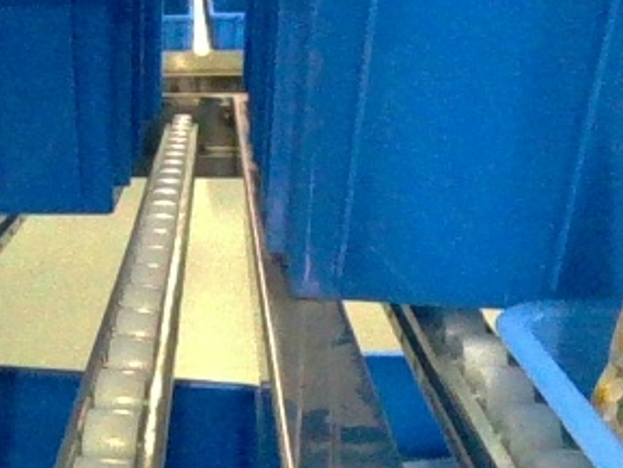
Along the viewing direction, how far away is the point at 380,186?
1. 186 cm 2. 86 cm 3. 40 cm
3
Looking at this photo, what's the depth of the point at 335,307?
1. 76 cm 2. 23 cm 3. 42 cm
3
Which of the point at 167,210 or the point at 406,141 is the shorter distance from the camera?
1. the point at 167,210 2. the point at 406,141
2
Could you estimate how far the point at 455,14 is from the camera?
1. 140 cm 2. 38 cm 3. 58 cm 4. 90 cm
2
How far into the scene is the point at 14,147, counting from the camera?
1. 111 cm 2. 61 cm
2
